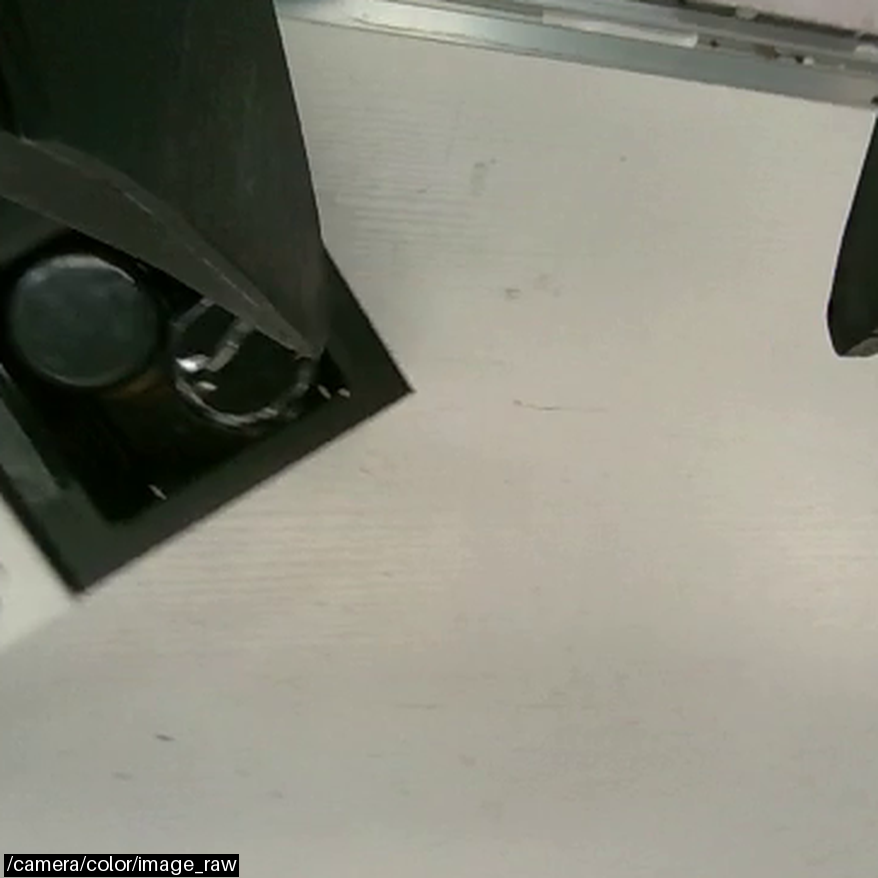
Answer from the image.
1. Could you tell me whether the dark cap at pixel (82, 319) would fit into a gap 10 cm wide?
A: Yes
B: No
A
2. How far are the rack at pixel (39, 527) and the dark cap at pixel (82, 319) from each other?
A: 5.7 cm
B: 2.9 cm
A
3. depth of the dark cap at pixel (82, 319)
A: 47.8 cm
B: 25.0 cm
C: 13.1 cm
B
